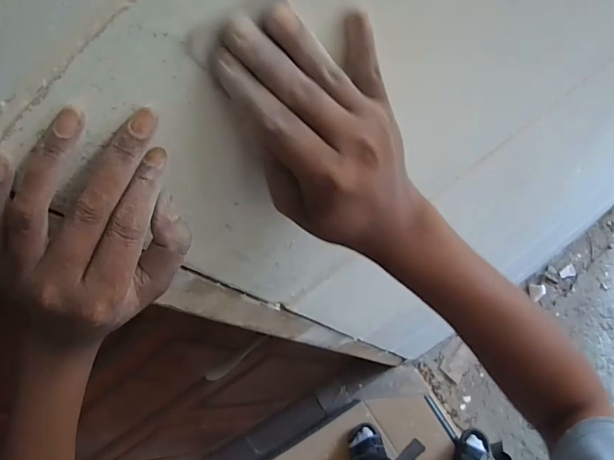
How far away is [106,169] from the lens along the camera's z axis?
0.164 m

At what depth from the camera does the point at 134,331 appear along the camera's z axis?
52.1 cm

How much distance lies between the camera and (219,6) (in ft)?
0.506

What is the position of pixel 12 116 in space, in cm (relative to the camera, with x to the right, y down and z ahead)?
(-10.9, -4.7, 13.8)

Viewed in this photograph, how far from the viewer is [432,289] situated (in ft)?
0.895

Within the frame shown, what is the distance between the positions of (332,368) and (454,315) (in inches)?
45.19

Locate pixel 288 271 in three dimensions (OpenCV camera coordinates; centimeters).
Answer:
(-1.6, 3.6, 38.2)

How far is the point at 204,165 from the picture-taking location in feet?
0.755

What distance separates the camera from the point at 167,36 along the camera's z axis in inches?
6.05

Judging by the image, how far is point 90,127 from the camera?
0.542 ft

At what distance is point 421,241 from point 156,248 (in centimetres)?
15.1

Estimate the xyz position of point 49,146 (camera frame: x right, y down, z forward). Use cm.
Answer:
(-9.6, -3.5, 14.7)

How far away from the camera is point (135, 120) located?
6.71 inches

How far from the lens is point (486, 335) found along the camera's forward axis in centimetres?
27.6
